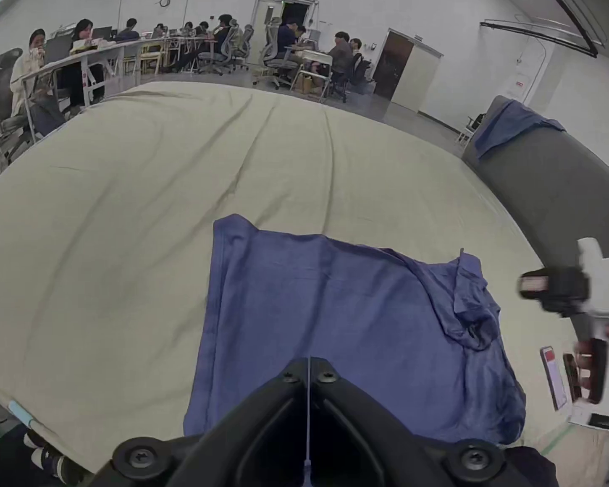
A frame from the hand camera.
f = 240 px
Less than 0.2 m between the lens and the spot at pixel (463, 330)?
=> No
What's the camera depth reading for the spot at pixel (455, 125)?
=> Roughly 6.185 m.
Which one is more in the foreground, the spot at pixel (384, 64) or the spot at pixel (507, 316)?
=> The spot at pixel (507, 316) sits closer.
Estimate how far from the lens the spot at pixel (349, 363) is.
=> Maybe 0.267 m.
